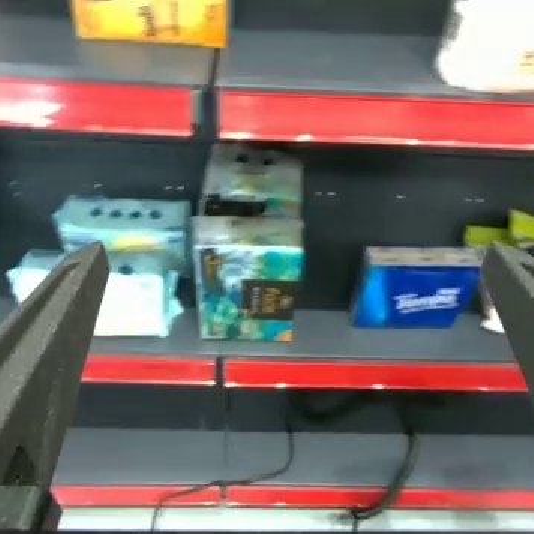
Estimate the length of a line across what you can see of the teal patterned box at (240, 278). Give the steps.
True size ≈ 13.4 cm
Edges: (197, 278), (300, 278)
Apparent size = 300 - 197 = 103 px
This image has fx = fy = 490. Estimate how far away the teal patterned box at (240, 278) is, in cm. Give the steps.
Distance = focal length · true size / apparent size = 490 · 13.4 / 103 = 63.7 cm
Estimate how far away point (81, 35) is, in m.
0.480
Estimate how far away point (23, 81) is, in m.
0.416
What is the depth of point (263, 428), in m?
1.030
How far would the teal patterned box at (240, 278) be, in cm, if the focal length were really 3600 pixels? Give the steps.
Distance = focal length · true size / apparent size = 3600 · 13.4 / 103 = 468.3 cm
